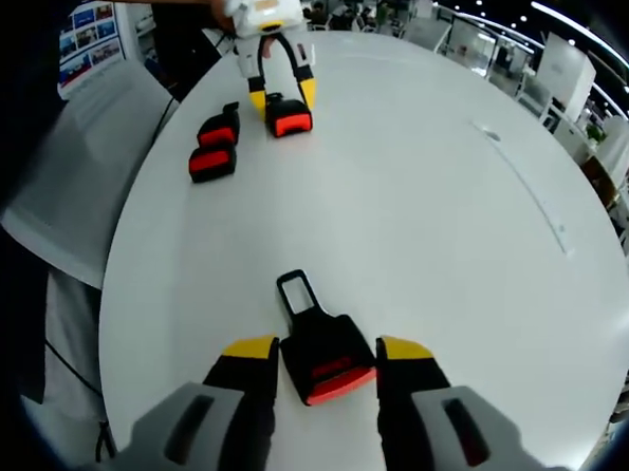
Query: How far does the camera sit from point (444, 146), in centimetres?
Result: Roughly 26cm from the viewpoint.
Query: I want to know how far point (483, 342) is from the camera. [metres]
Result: Approximately 0.13m.
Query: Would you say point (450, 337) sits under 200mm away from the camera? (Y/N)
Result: Y
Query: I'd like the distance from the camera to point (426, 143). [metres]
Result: Point (426, 143) sits about 0.26m away.
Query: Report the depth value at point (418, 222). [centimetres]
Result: Its depth is about 19cm.
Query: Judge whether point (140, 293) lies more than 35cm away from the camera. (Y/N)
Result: N
